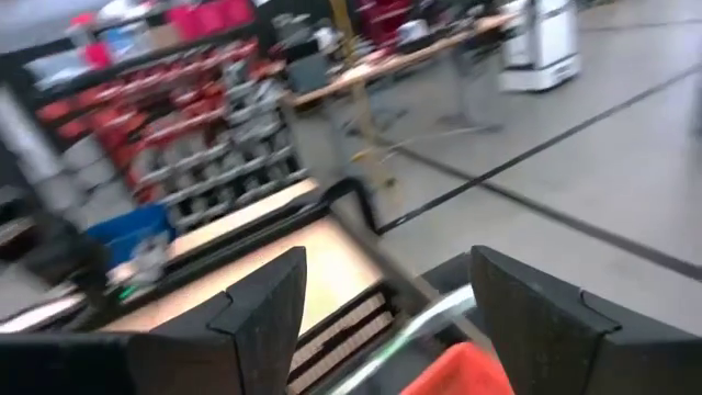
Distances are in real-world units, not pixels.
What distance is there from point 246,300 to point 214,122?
7.027ft

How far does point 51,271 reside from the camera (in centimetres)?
46.1

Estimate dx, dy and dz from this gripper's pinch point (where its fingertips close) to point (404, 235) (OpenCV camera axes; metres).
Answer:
(0.273, 0.178, 1.847)

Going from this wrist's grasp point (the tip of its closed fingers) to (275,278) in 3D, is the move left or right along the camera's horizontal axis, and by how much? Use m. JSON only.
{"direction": "left", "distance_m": 0.028}

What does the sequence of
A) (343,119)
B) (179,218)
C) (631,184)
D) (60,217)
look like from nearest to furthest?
1. (60,217)
2. (631,184)
3. (179,218)
4. (343,119)

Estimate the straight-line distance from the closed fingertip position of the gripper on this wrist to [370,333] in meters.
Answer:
0.271

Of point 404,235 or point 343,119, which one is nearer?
point 404,235

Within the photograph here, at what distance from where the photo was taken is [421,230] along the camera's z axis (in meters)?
1.951

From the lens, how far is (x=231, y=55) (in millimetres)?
1926

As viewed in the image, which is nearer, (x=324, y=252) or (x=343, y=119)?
(x=324, y=252)

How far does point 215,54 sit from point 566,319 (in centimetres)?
216.3

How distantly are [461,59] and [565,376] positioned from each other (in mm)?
3026

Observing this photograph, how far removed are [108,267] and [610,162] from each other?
2364 mm

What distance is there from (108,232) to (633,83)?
3.915 m

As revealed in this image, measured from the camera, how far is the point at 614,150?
6.814 ft

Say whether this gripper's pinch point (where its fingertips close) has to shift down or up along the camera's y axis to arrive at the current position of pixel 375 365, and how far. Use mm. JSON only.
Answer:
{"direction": "down", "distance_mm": 120}

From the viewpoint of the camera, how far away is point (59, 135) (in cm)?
212.9

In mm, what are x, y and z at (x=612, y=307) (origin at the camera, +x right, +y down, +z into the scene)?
(49, 20, 66)

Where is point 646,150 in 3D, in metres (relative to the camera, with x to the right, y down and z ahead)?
(1.671, -0.277, 1.995)

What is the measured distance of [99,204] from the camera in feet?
7.686

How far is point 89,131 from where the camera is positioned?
2148mm

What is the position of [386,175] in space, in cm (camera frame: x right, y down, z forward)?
(25.4, -18.4, 266.1)

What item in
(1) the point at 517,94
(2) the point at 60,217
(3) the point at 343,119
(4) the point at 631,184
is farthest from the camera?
(3) the point at 343,119

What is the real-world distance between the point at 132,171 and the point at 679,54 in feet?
14.437

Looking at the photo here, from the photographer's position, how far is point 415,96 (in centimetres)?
423.7

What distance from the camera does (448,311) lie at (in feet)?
0.941

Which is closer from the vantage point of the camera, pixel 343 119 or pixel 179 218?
pixel 179 218
